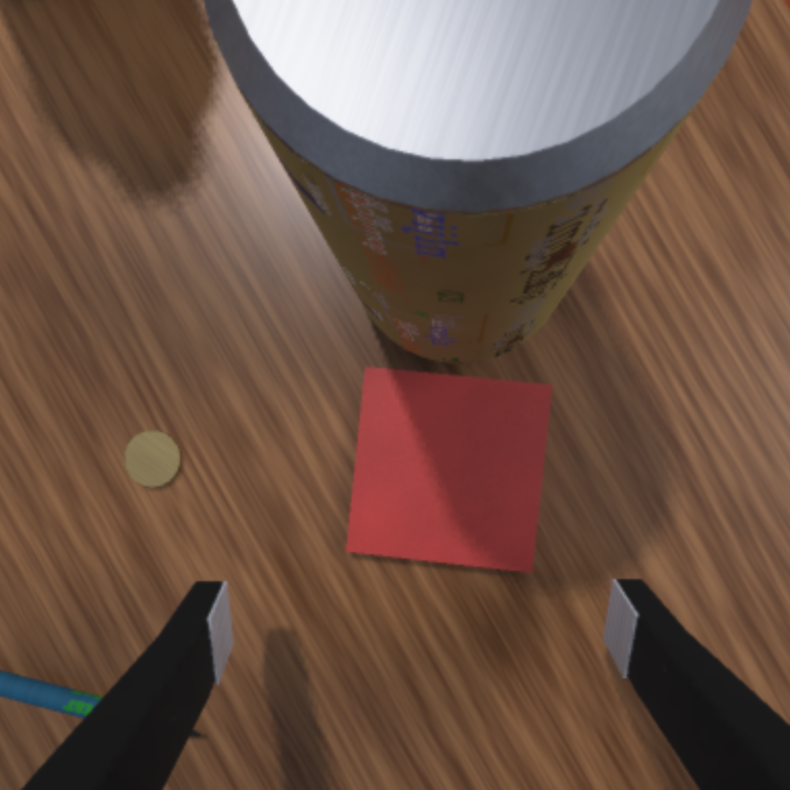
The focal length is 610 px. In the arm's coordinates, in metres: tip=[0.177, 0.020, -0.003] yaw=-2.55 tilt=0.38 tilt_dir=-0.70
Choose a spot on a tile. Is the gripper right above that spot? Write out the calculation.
Tile: pixel (449, 468)
Where the gripper would land: (426, 589)
Gap right in the picture ≈ 0.007 m
Gap up in the picture ≈ 0.037 m
Picture right, in the arm's axes = (cos(yaw), sin(yaw)) = (cos(-2.55), sin(-2.55)) = (-0.830, -0.558)
Picture up, in the arm's axes = (-sin(yaw), cos(yaw)) = (0.558, -0.830)
Move = gap right · picture right + gap up · picture up = 0.007 · (-0.830, -0.558) + 0.037 · (0.558, -0.830) = (0.015, -0.035) m
Goal = tip + move = (0.177, 0.020) + (0.015, -0.035) = (0.192, -0.015) m
Distance to move = √(0.015² + (-0.035)²) = 0.038 m
Lined up (within 0.02 m)? 0.038 ≥ 0.02, so no
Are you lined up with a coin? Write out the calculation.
Coin: pixel (154, 458)
Where the gripper would land: (426, 589)
Gap right in the picture ≈ -0.086 m
Gap up in the picture ≈ 0.039 m
Picture right, in the arm's axes = (cos(yaw), sin(yaw)) = (cos(-2.55), sin(-2.55)) = (-0.830, -0.558)
Picture up, in the arm's axes = (-sin(yaw), cos(yaw)) = (0.558, -0.830)
Move = gap right · picture right + gap up · picture up = -0.086 · (-0.830, -0.558) + 0.039 · (0.558, -0.830) = (0.093, 0.016) m
Goal = tip + move = (0.177, 0.020) + (0.093, 0.016) = (0.270, 0.036) m
Distance to move = √(0.093² + 0.016²) = 0.094 m
Lined up (within 0.02 m)? 0.094 ≥ 0.02, so no
